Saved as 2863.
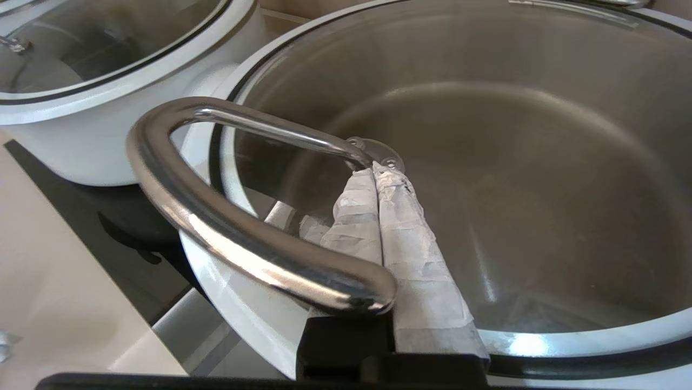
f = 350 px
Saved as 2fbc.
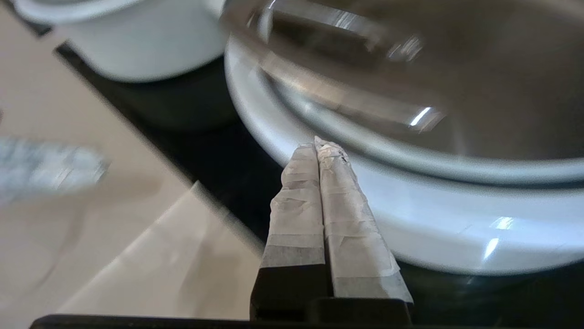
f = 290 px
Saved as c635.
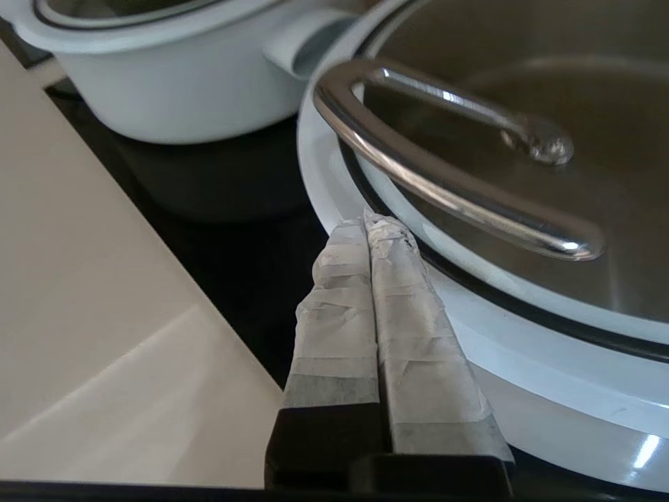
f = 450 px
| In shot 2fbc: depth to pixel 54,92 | 445 mm |
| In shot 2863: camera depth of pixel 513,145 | 295 mm |
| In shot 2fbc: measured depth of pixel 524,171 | 133 mm |
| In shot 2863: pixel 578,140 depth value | 273 mm |
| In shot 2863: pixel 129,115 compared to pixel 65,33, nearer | Pixel 129,115 |
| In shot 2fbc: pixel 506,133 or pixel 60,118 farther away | Pixel 60,118 |
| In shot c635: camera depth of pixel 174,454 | 246 mm |
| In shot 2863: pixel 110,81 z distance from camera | 303 mm |
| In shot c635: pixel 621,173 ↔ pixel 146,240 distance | 353 mm |
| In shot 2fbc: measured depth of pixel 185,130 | 336 mm |
